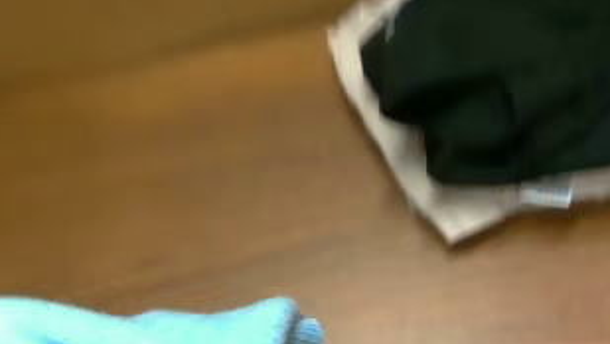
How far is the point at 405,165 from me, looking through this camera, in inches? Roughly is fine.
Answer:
Roughly 22 in.
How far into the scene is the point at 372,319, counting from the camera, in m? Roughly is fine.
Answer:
Roughly 0.54 m.
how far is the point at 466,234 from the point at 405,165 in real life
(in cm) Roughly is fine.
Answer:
Roughly 8 cm.
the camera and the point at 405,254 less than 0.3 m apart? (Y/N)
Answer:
N.
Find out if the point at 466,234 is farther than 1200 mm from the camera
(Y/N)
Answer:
N.
